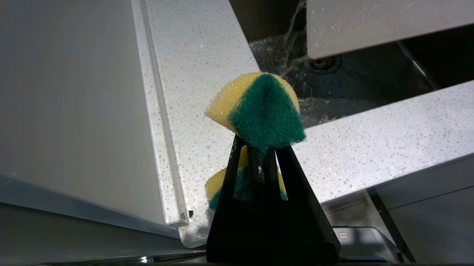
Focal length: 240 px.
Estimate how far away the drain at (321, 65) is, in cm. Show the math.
True span ≈ 9.6 cm
Opposite edges: (309, 68), (341, 62)
Apparent span = √((341 - 309)² + (68 - 62)²) = 33 px
Depth = focal length · true span / apparent span = 240 · 9.6 / 33 = 69.8 cm
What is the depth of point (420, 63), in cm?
65.5
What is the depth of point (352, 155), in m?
0.309
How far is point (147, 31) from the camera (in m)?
0.424
